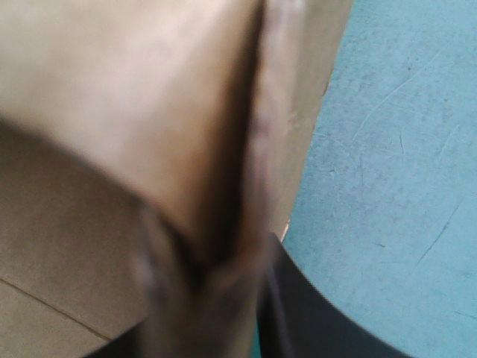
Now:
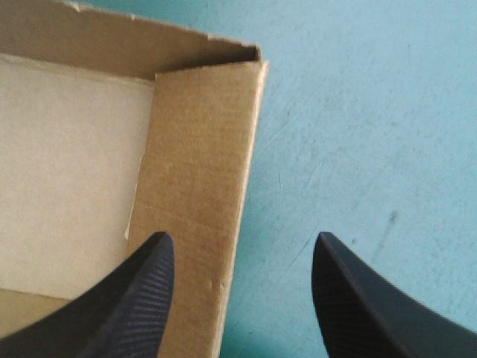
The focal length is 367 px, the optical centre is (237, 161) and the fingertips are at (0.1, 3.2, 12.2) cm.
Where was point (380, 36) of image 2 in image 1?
out of view
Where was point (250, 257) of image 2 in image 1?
[362, 239]
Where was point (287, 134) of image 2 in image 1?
[408, 91]
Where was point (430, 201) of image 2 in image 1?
out of view
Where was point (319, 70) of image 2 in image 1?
[445, 25]
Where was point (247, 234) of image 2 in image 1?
[358, 207]
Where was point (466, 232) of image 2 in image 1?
out of view
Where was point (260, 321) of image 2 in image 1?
[380, 334]
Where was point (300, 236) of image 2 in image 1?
[435, 216]
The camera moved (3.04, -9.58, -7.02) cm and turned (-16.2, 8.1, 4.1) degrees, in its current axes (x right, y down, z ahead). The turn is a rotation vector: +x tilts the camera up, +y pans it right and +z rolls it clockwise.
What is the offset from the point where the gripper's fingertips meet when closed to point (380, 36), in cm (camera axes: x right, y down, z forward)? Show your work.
Same point in image 1: out of view, so can't triangulate
Estimated depth ≈ 31.1 cm
Right of the camera ≈ 11.9 cm
Down from the camera ≈ -10.5 cm
Offset = (right, down, depth) - fingertips = (11.9, -10.5, 31.1) - (0.1, 3.2, 12.2) = (11.8, -13.7, 18.9) cm
Between the fingers? no
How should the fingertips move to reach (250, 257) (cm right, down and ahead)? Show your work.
Same point in image 1: (362, 239)
Lens distortion: small
With the camera's turn undone = (362, 239) rotated by (16.2, -8.1, -4.1) degrees = (306, 126)
Parallax in y = 126 - 257 = -131 px
Pixels from centre = 126 - 161 = -35 px
Depth = (focal length · move down - pixels from centre · move ahead) / parallax = (367 · (-9.58) - (-35) · (-7.02)) / (-131) = (-3515.86 - 245.7) / (-131) = -3761.56 / (-131) = 28.7 cm
Right of the camera = (x - centre x) · depth / focal length = (250 - 237) · 28.7 / 367 = 1.0 cm
Down from the camera = (y - centre y) · depth / focal length = (257 - 161) · 28.7 / 367 = 7.5 cm
Offset = (right, down, depth) - fingertips = (1.0, 7.5, 28.7) - (0.1, 3.2, 12.2) = (0.9, 4.3, 16.5) cm
Between the fingers? no
